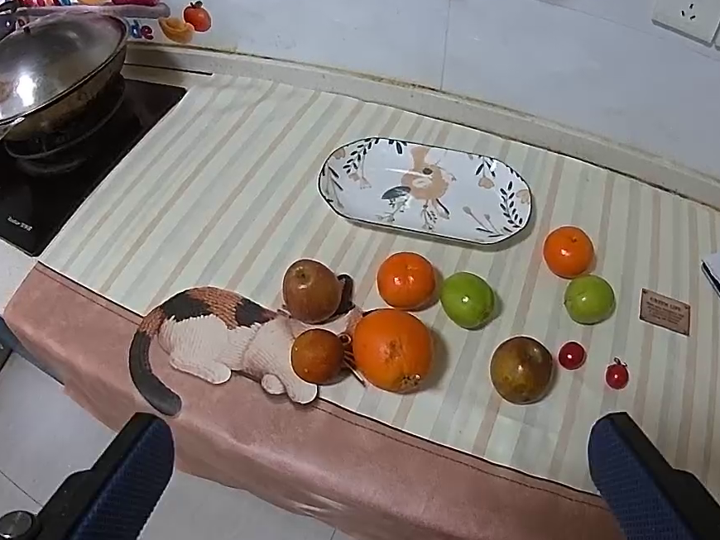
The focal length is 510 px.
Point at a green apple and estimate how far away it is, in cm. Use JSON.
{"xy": [466, 299], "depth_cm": 51.9}
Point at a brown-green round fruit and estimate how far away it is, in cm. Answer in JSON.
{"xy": [521, 368], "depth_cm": 46.2}
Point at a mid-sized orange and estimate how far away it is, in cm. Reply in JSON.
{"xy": [407, 280], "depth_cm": 53.2}
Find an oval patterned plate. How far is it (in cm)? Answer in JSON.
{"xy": [503, 236], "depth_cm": 59.6}
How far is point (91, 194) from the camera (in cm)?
66.7
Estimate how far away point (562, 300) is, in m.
0.568
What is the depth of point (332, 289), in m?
0.525
